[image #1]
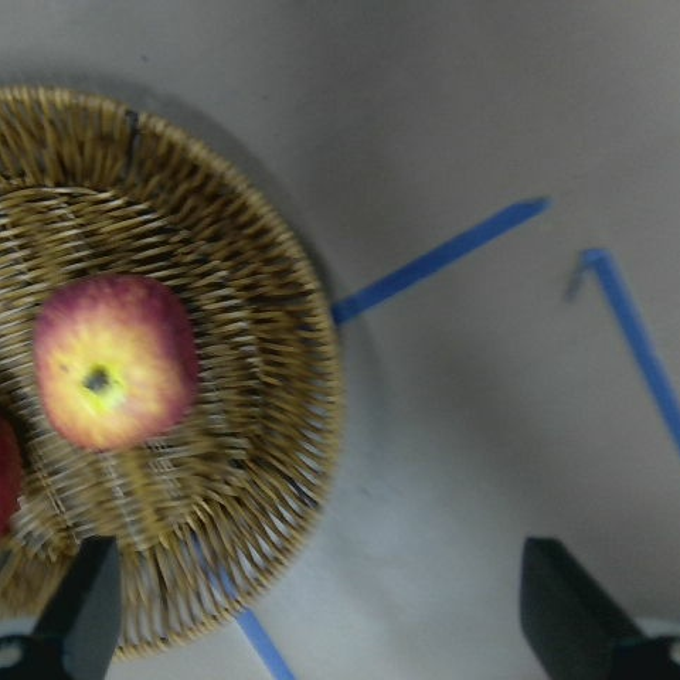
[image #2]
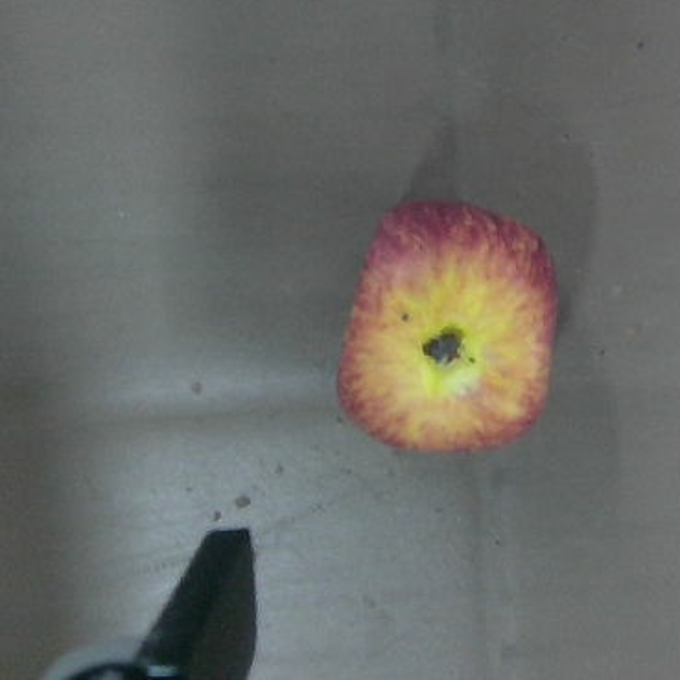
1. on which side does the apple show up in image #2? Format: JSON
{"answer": "right"}
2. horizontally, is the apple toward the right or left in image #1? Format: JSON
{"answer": "left"}
